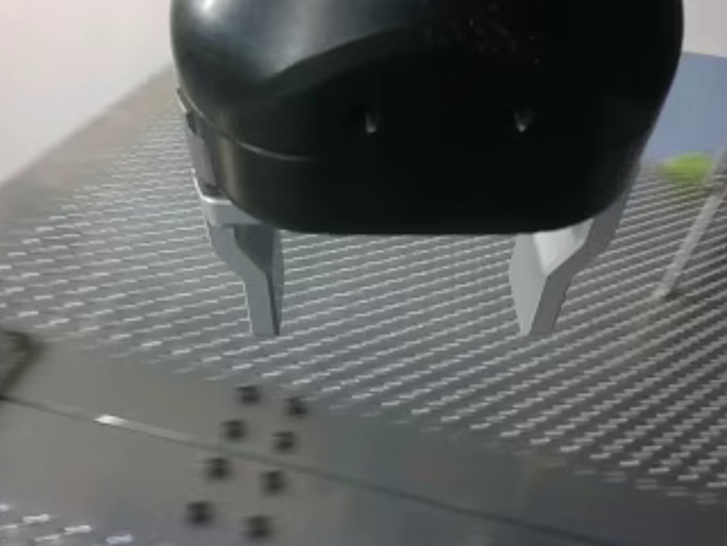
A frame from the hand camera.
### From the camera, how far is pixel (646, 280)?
67.7 centimeters

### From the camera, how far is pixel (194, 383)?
41.7 centimeters

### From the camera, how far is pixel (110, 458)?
35.5 centimeters

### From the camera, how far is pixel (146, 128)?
72.2 centimeters

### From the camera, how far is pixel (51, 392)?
38.5 centimeters

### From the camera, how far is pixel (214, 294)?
49.9 centimeters

